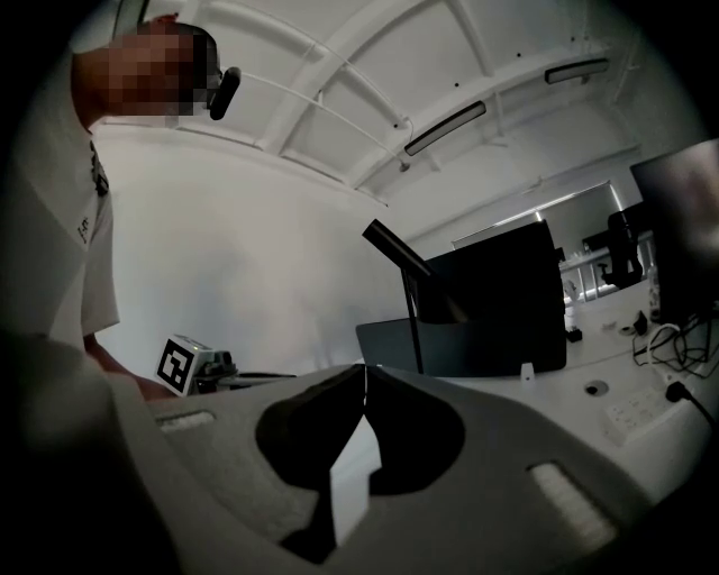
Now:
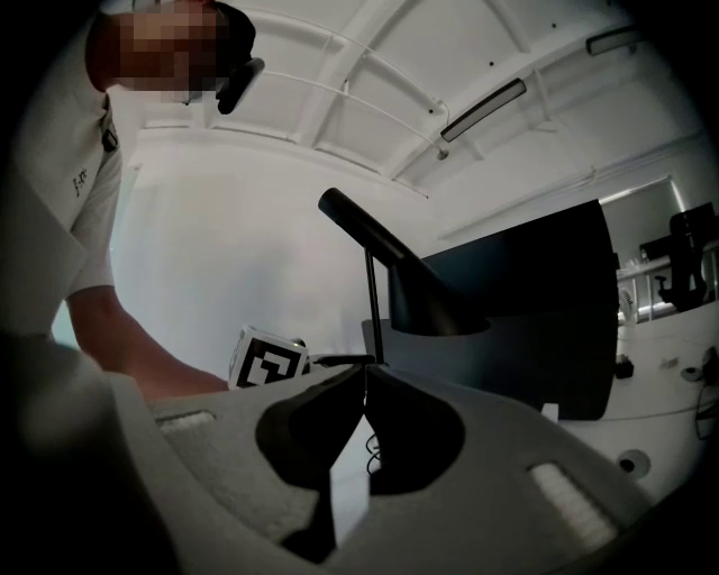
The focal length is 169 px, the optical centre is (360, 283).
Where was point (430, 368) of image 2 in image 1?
[428, 356]
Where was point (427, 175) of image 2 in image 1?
[387, 185]
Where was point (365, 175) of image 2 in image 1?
[330, 184]
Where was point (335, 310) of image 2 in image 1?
[311, 319]
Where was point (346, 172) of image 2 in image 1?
[311, 180]
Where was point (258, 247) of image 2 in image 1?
[228, 259]
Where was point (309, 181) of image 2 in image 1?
[276, 189]
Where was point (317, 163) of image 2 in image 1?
[283, 171]
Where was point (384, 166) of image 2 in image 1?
[348, 176]
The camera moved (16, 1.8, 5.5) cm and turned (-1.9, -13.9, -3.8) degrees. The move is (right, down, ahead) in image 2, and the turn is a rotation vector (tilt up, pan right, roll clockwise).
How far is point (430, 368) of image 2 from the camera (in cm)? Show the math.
Match in image 1: (428, 356)
Lens distortion: too large to triangulate
Depth by eye ~ 46.7 cm
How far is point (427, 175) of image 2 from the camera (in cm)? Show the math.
Match in image 1: (387, 185)
Lens distortion: too large to triangulate
Depth by eye ~ 302.5 cm
